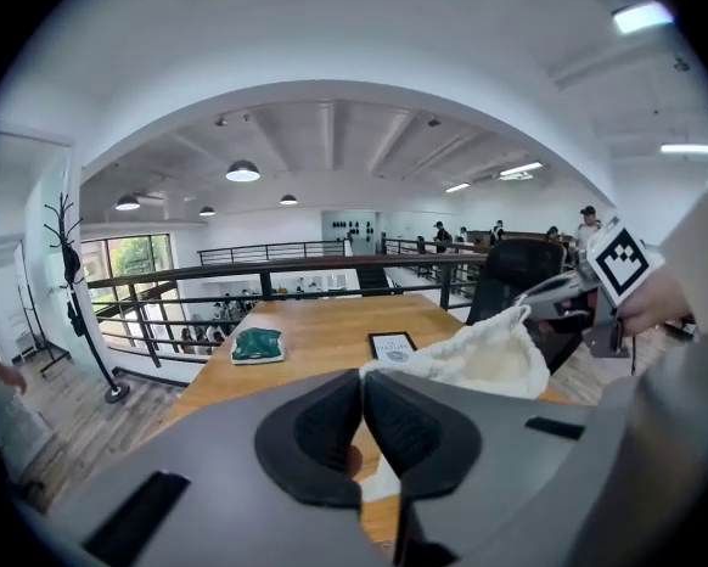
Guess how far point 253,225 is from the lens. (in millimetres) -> The camera is 6327 mm from point 253,225.
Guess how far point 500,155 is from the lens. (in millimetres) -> The camera is 3628 mm from point 500,155.
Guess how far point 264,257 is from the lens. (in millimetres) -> The camera is 6800 mm from point 264,257.
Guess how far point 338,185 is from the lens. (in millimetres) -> The camera is 6269 mm from point 338,185.
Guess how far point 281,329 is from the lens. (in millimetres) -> The camera is 735 mm from point 281,329.
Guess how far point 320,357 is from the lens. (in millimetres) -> The camera is 565 mm from point 320,357.
